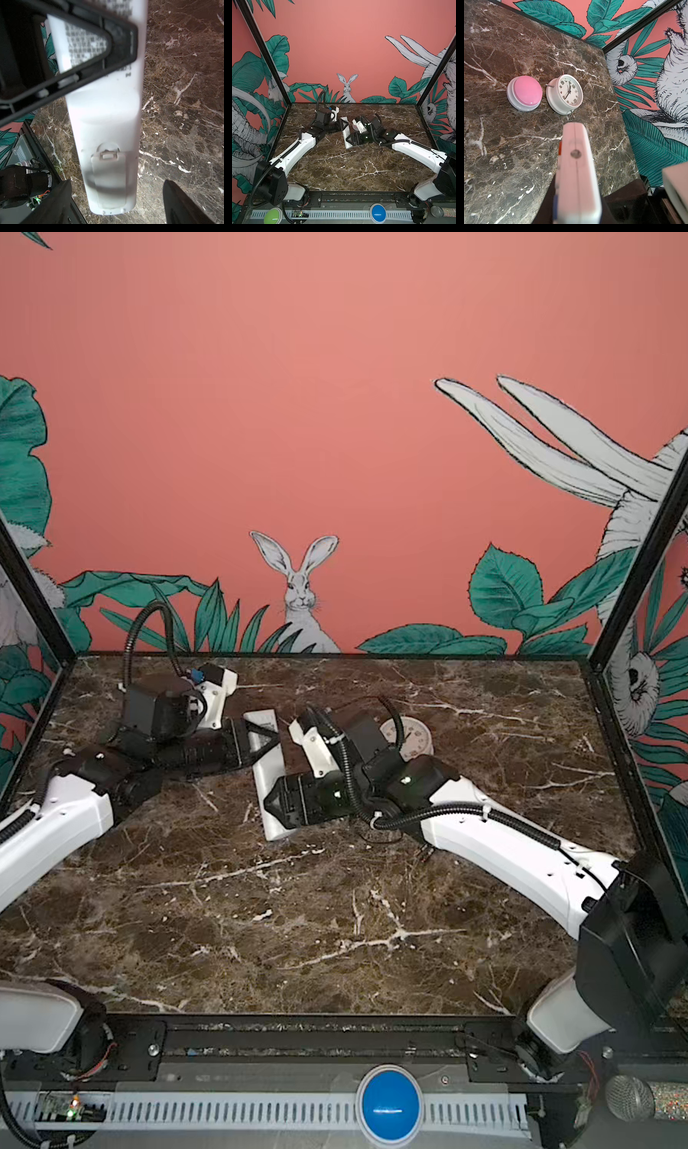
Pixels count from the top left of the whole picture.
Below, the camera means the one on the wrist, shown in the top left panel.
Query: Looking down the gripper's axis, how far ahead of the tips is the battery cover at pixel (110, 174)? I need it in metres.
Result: Close to 0.007 m.
